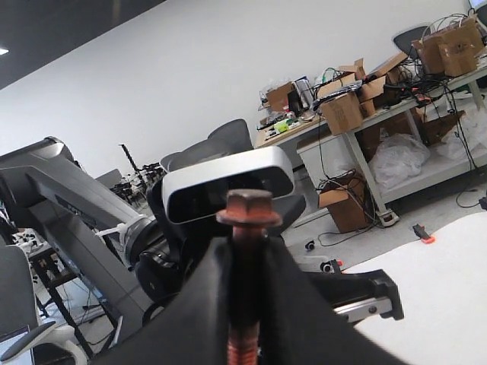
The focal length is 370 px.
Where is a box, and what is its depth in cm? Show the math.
Location: (342, 113)
Opposite edges: (326, 120), (359, 107)
Apparent span = √((359 - 326)² + (120 - 107)²) = 35 px
Physical span ≈ 18.6 cm
Depth = focal length × physical span / apparent span = 370 × 18.6 / 35 = 196.6 cm
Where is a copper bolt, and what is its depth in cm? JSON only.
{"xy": [249, 212], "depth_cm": 10.2}
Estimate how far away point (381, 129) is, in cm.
241.8
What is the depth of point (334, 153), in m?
2.525
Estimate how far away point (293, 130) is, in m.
2.529
